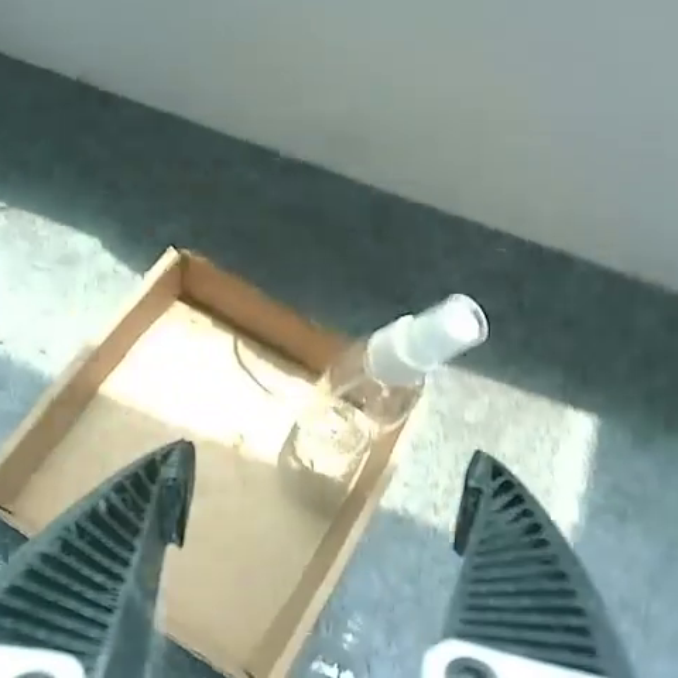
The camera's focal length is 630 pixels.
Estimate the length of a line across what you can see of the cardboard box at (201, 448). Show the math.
True span ≈ 15.1 cm
Opposite edges: (75, 359), (350, 553)
Apparent span = √((350 − 75)² + (553 − 359)²) = 337 px
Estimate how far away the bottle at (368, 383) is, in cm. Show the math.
True span ≈ 3.7 cm
Opposite edges: (338, 357), (406, 417)
Apparent span = √((406 − 338)² + (417 − 357)²) = 91 px
Distance from the camera = focal length × true span / apparent span = 630 × 3.7 / 91 = 25.6 cm
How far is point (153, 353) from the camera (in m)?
0.344
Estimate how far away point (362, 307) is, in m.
0.370
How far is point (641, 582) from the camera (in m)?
0.320
